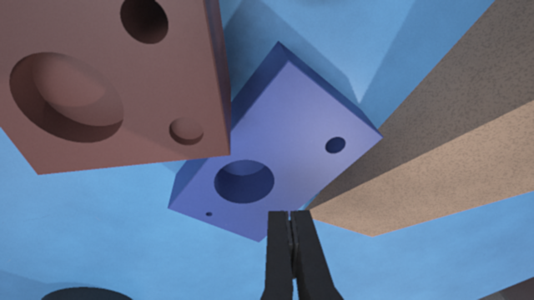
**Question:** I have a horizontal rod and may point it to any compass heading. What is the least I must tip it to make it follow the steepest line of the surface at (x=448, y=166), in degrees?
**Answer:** 21

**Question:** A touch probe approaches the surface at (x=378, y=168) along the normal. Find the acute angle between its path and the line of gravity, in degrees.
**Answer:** 90

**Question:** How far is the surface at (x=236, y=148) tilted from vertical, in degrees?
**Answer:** 90

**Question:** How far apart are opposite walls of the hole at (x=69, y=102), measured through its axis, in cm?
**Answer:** 2.9

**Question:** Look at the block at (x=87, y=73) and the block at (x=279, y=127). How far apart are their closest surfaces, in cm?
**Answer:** 0.5

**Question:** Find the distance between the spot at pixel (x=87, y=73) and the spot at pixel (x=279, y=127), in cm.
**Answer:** 7.7

